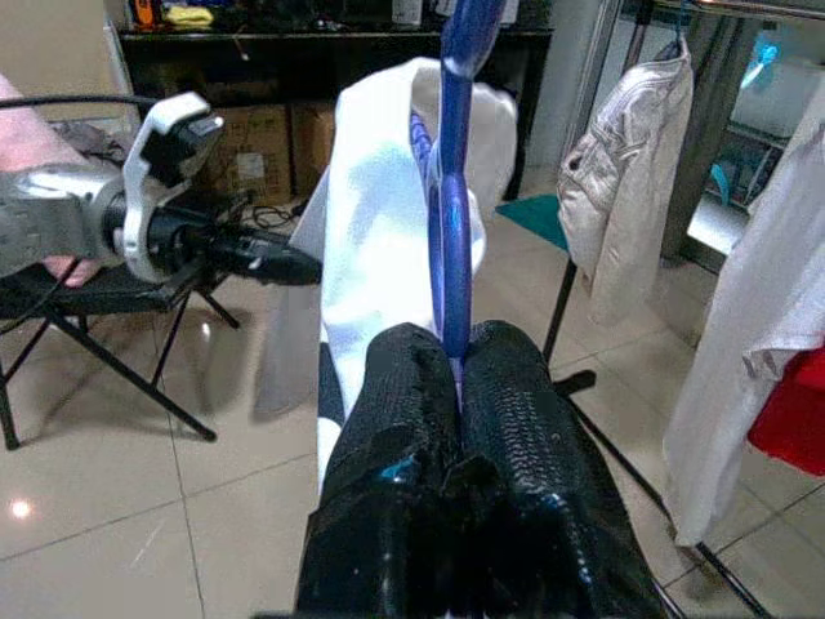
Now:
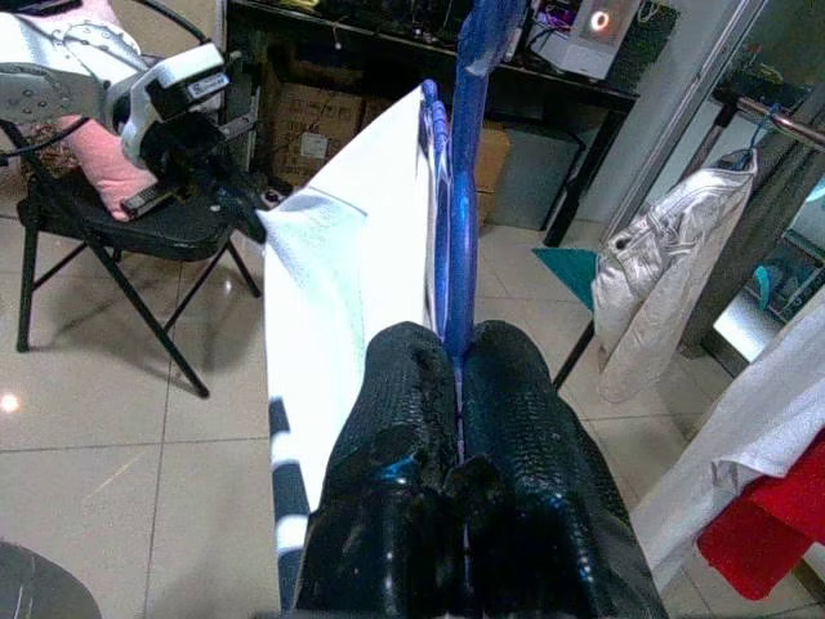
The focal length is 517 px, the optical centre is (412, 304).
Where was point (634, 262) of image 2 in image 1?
[591, 178]
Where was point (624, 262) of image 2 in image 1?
[581, 181]
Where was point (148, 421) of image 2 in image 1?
[162, 479]
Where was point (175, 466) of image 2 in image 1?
[202, 515]
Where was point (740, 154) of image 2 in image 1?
[668, 48]
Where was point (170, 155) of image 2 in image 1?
moved
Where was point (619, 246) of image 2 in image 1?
[573, 167]
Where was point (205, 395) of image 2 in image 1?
[212, 438]
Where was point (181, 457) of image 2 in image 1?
[205, 505]
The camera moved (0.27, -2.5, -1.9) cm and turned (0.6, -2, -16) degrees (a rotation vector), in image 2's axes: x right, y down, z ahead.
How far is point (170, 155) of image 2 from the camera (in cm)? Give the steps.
In image 1: it moved, so can't triangulate
Depth by eye ≈ 35.8 cm
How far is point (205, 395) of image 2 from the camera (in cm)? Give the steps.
In image 1: (212, 438)
Lens distortion: small
Corrected for the turn = (212, 438) rotated by (-0.6, 2, 16) degrees = (202, 385)
Disparity in y = 385 − 395 = -10 px
Pixels from centre = 385 − 304 = 81 px
Depth = (focal length × move down − pixels from centre × move ahead) / disparity = (517 × (-2.5) − 81 × (-1.9)) / (-10) = (-1292.5 − (-153.9)) / (-10) = -1138.6 / (-10) = 113.9 cm
